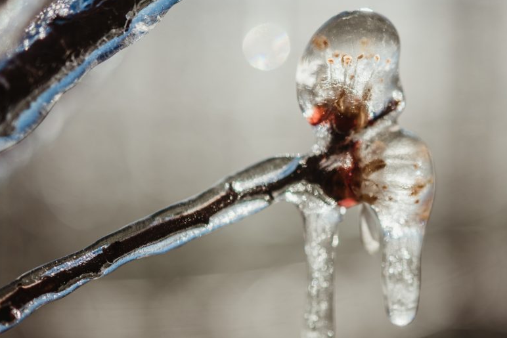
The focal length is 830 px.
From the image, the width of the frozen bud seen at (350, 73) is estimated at 0.015 m.
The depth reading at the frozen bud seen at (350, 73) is 0.120 m.
